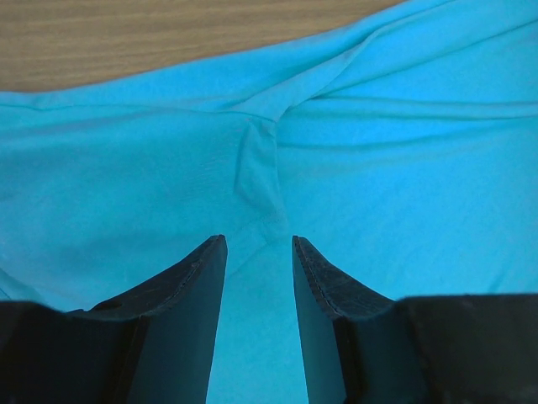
Should the jaws be shifted right to match up with the cloth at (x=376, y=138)? (Y/N)
Y
Would the gripper still be short of the cloth after advancing 6 cm in the direction it points? (Y/N)
Y
